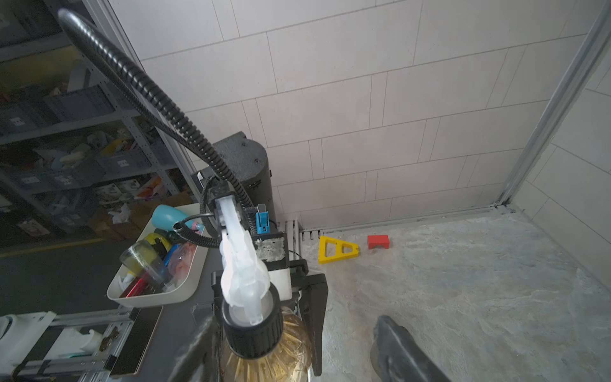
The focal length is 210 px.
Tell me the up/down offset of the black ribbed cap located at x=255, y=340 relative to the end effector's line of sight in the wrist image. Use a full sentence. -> For the arm to point straight at the black ribbed cap located at x=255, y=340, its up/down shift in the gripper's own frame is 1.1 centimeters down.
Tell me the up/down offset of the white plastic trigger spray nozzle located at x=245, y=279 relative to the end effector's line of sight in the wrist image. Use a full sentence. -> For the arm to point straight at the white plastic trigger spray nozzle located at x=245, y=279, its up/down shift in the gripper's own frame is 1.6 centimeters up.
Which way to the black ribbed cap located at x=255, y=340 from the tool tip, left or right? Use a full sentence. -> Compared with the jaws, the black ribbed cap located at x=255, y=340 is off to the left.
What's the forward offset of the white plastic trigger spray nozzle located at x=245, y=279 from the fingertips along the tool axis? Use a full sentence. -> The axial distance from the jaws to the white plastic trigger spray nozzle located at x=245, y=279 is 1.0 centimeters.
